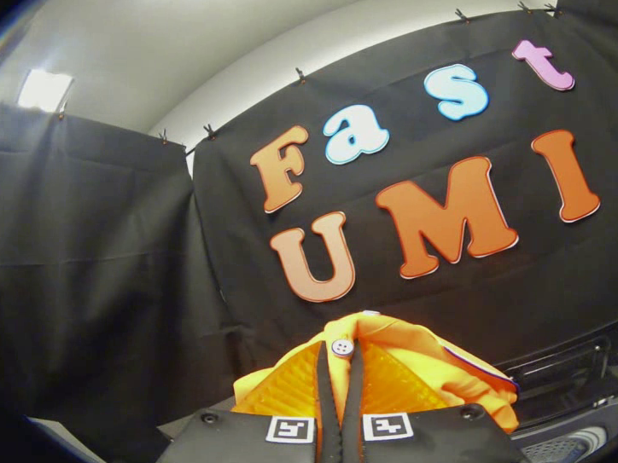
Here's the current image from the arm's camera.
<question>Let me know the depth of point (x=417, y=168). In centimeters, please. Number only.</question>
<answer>77.0</answer>
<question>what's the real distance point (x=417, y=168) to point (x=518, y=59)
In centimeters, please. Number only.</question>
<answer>70.0</answer>
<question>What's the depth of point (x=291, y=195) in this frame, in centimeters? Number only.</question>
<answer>97.7</answer>
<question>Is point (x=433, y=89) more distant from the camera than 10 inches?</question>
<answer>Yes.</answer>
